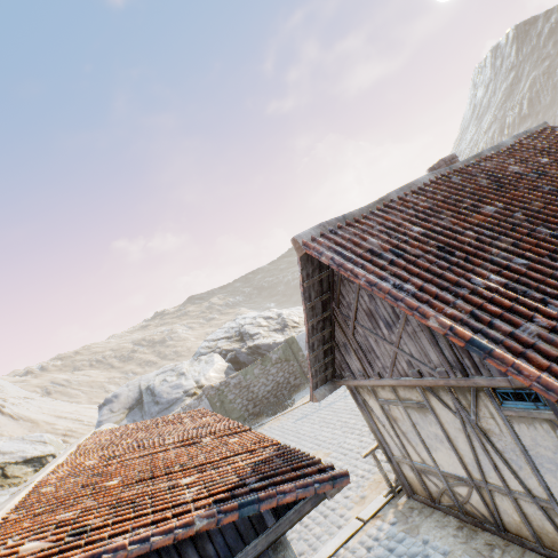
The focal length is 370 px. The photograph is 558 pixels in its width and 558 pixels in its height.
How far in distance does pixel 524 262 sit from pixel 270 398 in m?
20.9

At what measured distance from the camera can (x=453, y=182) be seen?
22.9 ft

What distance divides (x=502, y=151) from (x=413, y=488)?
773cm

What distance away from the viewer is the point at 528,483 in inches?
208

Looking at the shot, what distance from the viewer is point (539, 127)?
8.91 meters

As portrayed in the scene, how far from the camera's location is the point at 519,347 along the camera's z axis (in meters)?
3.73

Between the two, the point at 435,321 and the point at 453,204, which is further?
the point at 453,204

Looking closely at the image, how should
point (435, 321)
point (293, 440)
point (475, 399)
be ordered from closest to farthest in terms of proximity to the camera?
point (435, 321)
point (475, 399)
point (293, 440)

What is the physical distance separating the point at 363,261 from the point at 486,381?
7.23 ft

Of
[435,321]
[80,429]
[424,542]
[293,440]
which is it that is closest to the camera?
[435,321]

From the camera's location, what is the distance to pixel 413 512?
26.0ft

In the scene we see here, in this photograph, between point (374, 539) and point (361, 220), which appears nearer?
point (361, 220)

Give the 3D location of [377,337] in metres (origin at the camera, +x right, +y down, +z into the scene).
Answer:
(1.71, 1.02, 6.35)

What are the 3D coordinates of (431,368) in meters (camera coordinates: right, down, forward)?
(2.30, 1.35, 5.55)

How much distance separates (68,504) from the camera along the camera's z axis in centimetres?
508

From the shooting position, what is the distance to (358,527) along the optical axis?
27.2ft

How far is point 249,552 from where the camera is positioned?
12.6 ft

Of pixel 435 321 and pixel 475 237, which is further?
pixel 475 237

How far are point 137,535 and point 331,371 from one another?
5.37m

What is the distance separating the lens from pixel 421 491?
793 cm

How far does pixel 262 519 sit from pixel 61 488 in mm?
4015

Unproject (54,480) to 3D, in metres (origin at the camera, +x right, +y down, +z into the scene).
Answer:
(-4.12, 3.70, 6.73)

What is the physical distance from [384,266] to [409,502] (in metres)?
6.25
